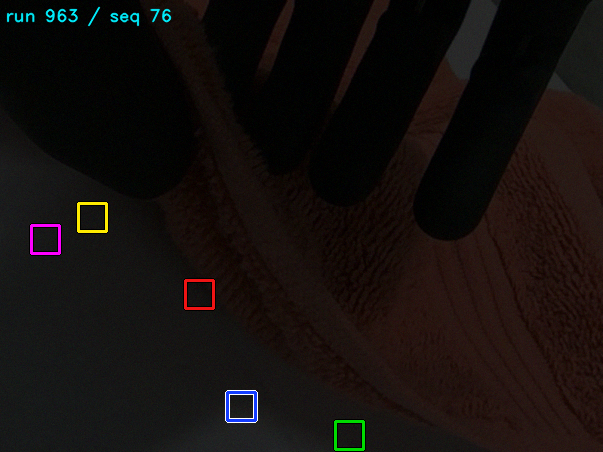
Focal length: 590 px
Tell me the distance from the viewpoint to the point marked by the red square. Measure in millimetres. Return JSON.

{"estimate_mm": 148}

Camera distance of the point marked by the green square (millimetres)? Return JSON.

{"estimate_mm": 152}

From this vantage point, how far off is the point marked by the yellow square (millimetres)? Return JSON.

{"estimate_mm": 143}

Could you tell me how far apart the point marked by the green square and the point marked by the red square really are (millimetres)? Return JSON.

{"estimate_mm": 53}

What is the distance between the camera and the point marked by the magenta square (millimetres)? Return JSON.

{"estimate_mm": 133}

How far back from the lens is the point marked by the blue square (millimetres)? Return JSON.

{"estimate_mm": 137}

